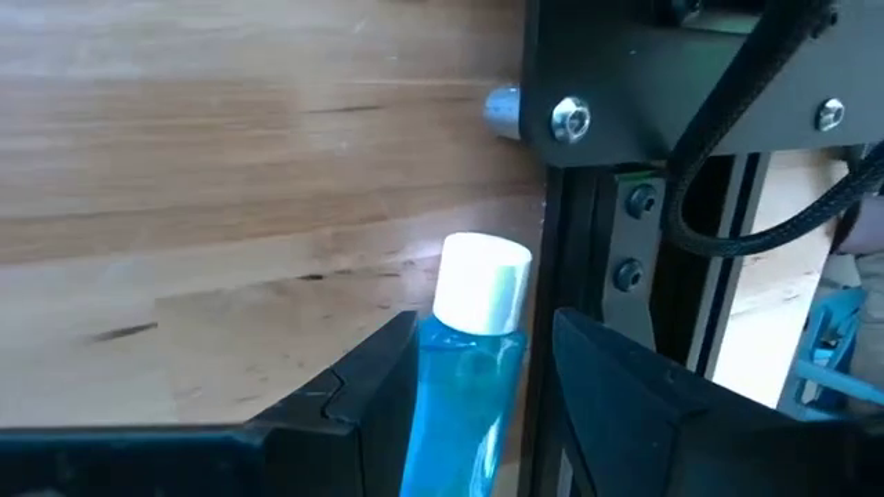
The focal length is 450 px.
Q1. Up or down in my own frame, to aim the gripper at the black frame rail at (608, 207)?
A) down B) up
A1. B

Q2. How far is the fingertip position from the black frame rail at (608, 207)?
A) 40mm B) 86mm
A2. A

